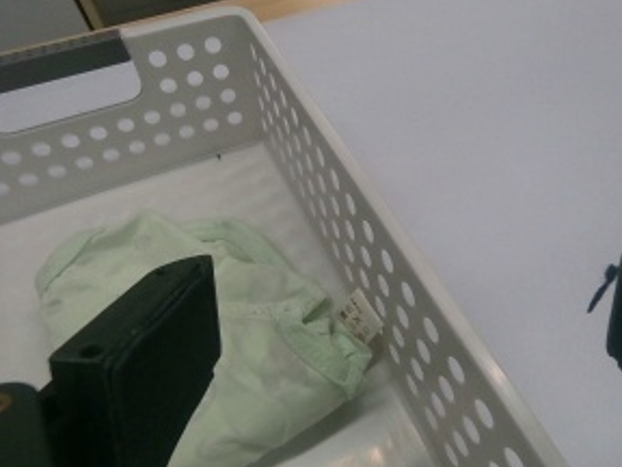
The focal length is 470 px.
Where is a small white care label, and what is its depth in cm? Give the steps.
Pixel: (357, 316)
Edges: (348, 303), (377, 332)
Size in the image = √((377 − 348)² + (332 − 303)²) = 41 px
Physical size ≈ 1.8 cm
Depth = focal length × physical size ÷ size in the image = 470 × 1.8 ÷ 41 = 20.6 cm
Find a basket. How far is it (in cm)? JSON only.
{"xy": [154, 113], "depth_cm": 26.3}
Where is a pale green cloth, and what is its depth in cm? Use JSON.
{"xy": [294, 362], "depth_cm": 18.4}
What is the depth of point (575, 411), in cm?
20.3
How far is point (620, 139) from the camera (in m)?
0.30
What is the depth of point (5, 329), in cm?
22.6
